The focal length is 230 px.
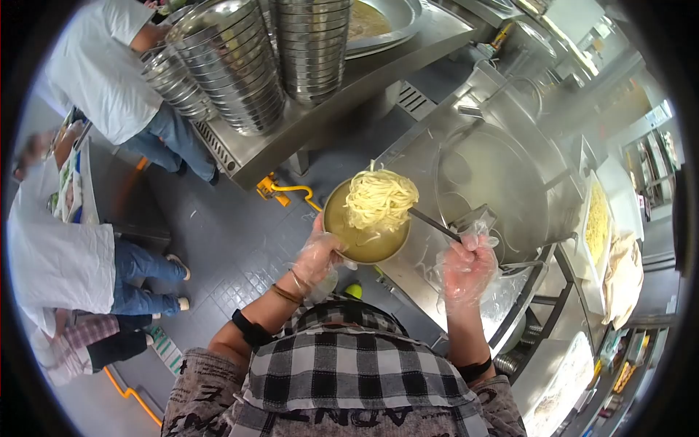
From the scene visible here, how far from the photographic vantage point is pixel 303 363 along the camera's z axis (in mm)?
185

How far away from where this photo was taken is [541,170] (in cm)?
59.9

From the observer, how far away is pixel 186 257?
3.840 ft

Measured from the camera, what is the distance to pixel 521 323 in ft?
3.400

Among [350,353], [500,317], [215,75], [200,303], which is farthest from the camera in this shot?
[200,303]

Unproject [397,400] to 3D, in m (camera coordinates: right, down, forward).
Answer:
(0.047, 0.176, 0.163)

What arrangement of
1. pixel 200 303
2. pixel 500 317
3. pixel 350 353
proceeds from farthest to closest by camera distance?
1. pixel 200 303
2. pixel 500 317
3. pixel 350 353

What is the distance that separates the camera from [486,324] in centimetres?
55.5

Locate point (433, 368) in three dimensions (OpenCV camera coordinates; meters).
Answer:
(0.095, 0.168, 0.199)

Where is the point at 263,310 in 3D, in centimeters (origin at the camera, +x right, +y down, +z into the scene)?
(-13.5, 14.1, 31.2)

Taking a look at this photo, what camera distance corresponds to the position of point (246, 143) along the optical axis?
1.755 feet

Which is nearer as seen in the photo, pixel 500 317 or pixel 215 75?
pixel 215 75

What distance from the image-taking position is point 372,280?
4.381 ft

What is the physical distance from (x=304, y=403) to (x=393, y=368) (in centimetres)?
10.4

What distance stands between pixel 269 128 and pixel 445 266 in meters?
0.474

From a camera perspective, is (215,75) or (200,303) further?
(200,303)

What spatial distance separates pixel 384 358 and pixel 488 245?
0.203 m

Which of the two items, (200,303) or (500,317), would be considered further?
(200,303)

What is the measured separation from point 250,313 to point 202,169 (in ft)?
3.872

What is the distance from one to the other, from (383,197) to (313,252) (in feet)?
0.515

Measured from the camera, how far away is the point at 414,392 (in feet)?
0.558

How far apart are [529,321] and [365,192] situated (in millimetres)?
1987

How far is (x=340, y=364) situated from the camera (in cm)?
19.7
